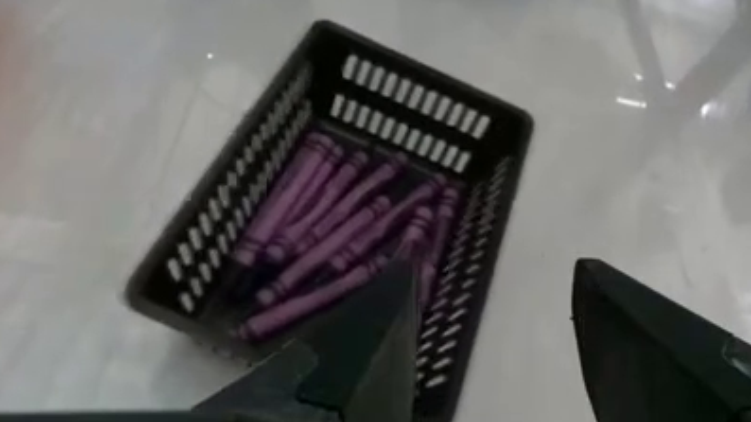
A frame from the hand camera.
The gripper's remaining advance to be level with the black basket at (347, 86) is 8 in.
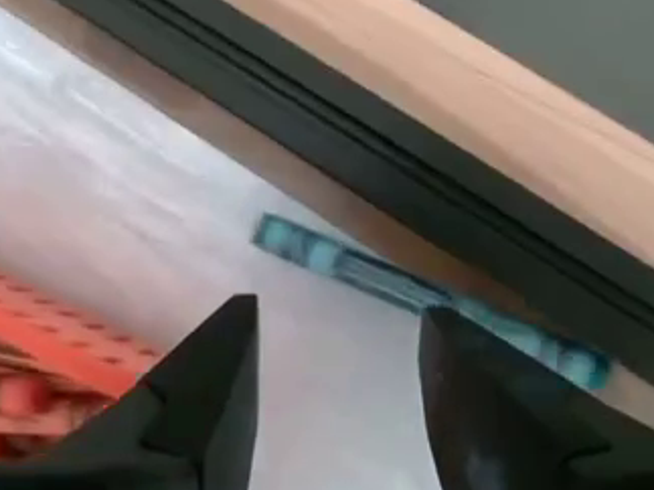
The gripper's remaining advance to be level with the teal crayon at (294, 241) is 2 in.
